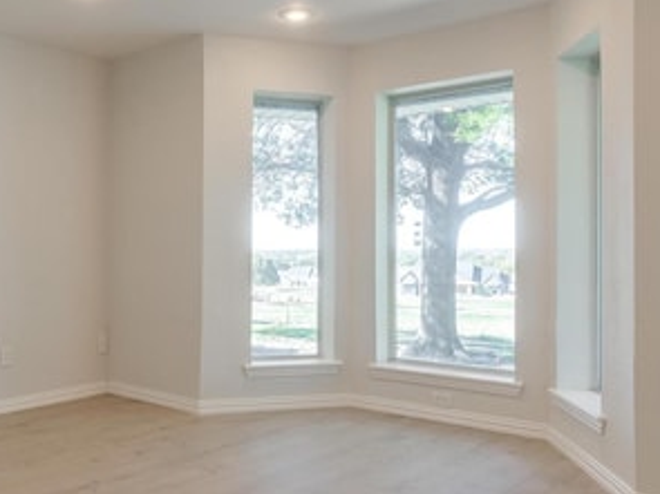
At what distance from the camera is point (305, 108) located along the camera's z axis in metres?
4.88

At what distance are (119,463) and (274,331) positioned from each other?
5.43 ft

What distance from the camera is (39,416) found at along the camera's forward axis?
413 centimetres

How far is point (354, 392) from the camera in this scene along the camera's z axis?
4.79m

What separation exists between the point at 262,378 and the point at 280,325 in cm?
40

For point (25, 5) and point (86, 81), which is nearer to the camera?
point (25, 5)

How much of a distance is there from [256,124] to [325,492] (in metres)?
2.62

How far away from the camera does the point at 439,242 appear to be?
4.69 m

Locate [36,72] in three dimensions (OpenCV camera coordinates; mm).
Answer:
(-2052, -1227, 4447)

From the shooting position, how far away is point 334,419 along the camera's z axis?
14.4 feet

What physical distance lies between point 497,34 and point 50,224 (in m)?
3.18

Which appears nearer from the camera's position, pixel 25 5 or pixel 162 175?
pixel 25 5

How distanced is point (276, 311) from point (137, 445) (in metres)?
1.46

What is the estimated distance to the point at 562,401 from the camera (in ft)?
13.0

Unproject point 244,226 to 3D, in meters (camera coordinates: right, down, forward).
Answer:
(-0.60, -0.14, 4.56)

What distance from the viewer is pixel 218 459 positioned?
3.47 meters

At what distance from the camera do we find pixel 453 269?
464 cm

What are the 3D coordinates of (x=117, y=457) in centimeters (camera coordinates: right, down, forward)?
(-113, 112, 341)

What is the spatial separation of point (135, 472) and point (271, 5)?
271 cm

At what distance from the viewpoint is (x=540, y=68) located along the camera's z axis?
167 inches
